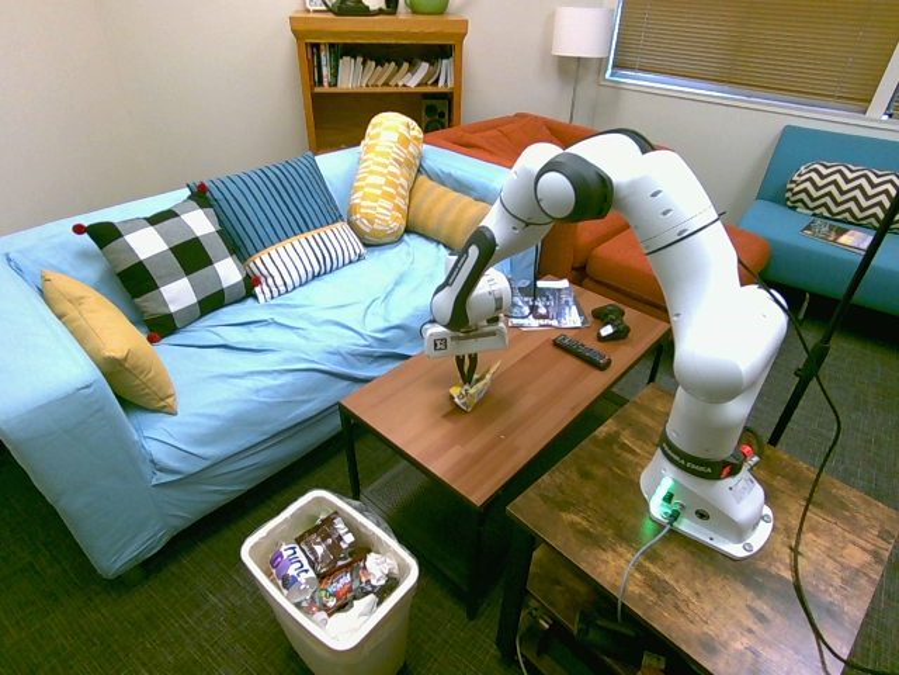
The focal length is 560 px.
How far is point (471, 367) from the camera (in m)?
1.351
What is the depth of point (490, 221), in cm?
100.3
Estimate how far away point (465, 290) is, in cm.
106.4
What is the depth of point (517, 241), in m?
0.993
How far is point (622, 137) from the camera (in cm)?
84.6
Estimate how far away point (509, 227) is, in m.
0.982
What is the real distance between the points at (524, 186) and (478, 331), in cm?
43.9
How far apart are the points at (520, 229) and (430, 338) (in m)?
0.400
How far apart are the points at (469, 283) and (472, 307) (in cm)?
6.9
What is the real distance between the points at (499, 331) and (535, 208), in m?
0.413
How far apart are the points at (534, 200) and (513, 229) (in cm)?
6.8
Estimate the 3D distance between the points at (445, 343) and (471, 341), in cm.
6.0
